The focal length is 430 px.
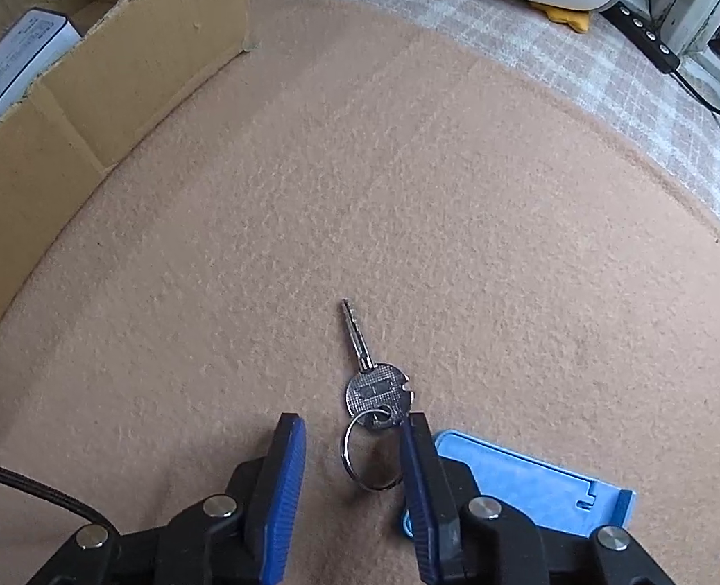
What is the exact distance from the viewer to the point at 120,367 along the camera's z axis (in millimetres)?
130

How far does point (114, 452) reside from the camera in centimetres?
12.0

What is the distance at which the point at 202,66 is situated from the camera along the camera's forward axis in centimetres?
16.3

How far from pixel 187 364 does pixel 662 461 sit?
179mm

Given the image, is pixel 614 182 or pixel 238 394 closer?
pixel 238 394

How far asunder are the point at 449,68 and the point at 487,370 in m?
0.144

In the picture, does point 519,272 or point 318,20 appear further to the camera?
point 318,20

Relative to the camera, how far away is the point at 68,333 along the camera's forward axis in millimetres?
133

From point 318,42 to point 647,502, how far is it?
0.821 feet

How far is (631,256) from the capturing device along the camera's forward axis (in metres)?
0.155

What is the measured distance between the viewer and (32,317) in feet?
0.439

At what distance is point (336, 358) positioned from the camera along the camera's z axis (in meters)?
0.135

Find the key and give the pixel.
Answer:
[374, 379]

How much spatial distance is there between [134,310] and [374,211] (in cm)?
9.4

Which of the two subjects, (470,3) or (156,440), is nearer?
(156,440)

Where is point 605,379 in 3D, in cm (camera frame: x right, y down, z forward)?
(9.0, 3.1, 13.7)

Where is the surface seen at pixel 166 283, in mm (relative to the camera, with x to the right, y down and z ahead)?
(-69, -4, 141)

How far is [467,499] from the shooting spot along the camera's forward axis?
0.264ft
